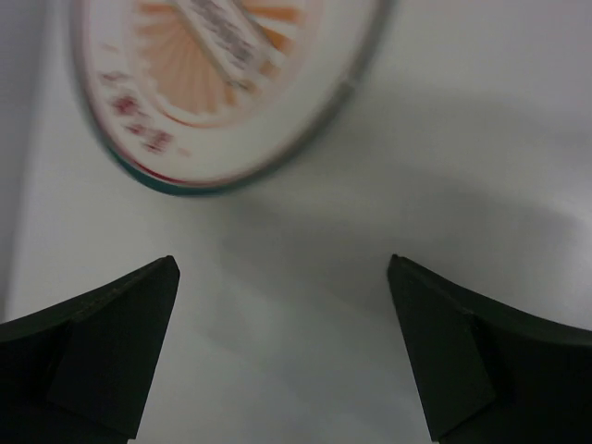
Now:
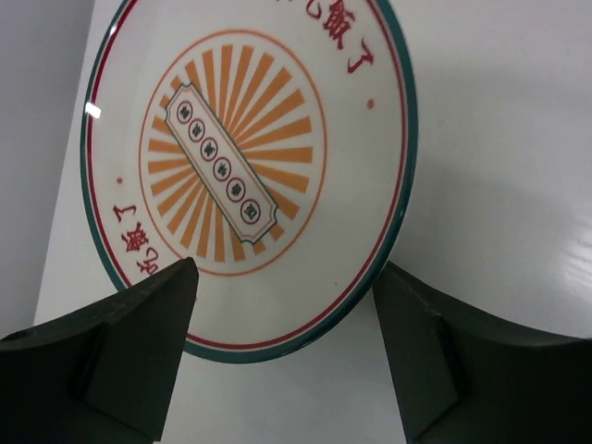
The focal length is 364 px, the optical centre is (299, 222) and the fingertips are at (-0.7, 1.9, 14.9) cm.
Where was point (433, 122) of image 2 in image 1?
out of view
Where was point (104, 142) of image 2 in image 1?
[95, 11]
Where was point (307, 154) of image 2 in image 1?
out of view
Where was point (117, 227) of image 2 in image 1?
[107, 93]
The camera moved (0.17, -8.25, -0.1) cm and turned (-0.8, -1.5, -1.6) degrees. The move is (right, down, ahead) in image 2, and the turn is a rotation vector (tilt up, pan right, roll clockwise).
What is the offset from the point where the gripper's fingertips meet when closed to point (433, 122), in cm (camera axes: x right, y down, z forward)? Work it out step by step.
In image 1: out of view, so can't triangulate
Estimated depth ≈ 14.3 cm
Right of the camera = (x - centre x) × depth / focal length = (433 - 299) × 14.3 / 364 = 5.3 cm
Down from the camera = (y - centre y) × depth / focal length = (122 - 222) × 14.3 / 364 = -3.9 cm
Offset = (right, down, depth) - fingertips = (5.3, -3.9, 14.3) - (-0.7, 1.9, 14.9) = (6.0, -5.8, -0.6) cm
Between the fingers? no
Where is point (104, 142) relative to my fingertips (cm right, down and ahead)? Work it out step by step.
In image 1: (95, 11)
Lens distortion: small
With the camera's turn undone = (95, 11) rotated by (0.8, 1.5, 1.6) degrees = (112, 2)
Shift in y = 2 - 142 = -140 px
Pixels from centre = 2 - 222 = -220 px
Depth = (focal length × move down - pixels from centre × move ahead) / shift = (364 × (-8.25) - (-220) × (-0.1)) / (-140) = (-3003 - 22) / (-140) = -3025 / (-140) = 21.6 cm
Right of the camera = (x - centre x) × depth / focal length = (104 - 299) × 21.6 / 364 = -11.6 cm
Down from the camera = (y - centre y) × depth / focal length = (142 - 222) × 21.6 / 364 = -4.7 cm
Offset = (right, down, depth) - fingertips = (-11.6, -4.7, 21.6) - (-0.7, 1.9, 14.9) = (-10.9, -6.6, 6.7) cm
Between the fingers? no
